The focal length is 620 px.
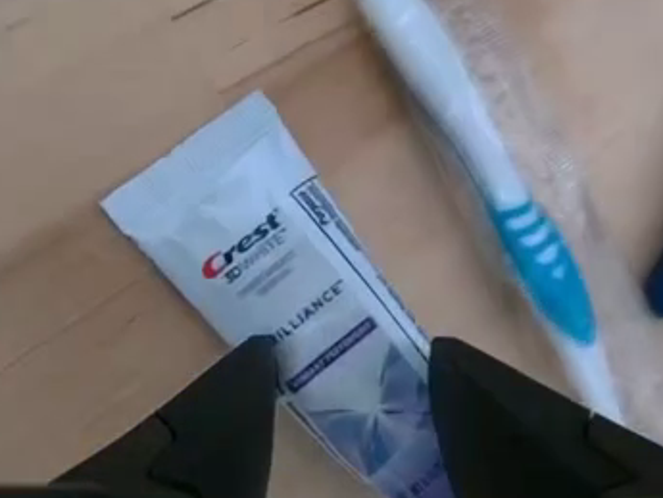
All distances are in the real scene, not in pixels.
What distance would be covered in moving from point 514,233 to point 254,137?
2.15 inches

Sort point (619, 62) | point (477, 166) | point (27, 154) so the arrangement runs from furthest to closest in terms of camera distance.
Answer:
point (619, 62), point (477, 166), point (27, 154)

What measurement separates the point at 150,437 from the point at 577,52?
12.6 centimetres

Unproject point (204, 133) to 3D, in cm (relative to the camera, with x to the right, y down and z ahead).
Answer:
(-2.3, -2.1, 11.4)

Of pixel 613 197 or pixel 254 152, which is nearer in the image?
pixel 254 152

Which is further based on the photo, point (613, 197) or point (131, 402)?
point (613, 197)

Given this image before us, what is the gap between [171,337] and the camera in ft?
0.367

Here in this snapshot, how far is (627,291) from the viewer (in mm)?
145

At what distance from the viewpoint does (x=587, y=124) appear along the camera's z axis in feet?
0.474

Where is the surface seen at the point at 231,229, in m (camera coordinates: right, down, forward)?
(-0.018, -0.003, 0.111)

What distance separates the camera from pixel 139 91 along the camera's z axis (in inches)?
4.44

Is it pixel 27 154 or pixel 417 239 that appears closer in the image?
pixel 27 154

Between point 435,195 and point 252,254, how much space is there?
0.042 m

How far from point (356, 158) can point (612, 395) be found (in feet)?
0.242

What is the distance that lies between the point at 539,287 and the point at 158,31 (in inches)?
3.50

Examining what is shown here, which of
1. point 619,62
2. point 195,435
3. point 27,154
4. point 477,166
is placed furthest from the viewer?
point 619,62

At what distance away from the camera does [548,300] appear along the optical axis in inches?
5.02

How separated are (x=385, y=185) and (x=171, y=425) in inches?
2.81

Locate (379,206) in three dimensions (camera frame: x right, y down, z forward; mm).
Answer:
(10, -8, 127)

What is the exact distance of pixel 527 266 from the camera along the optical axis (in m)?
0.127

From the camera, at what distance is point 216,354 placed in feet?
0.375

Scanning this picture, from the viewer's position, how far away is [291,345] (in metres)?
0.112

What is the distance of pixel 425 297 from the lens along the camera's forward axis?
129 millimetres
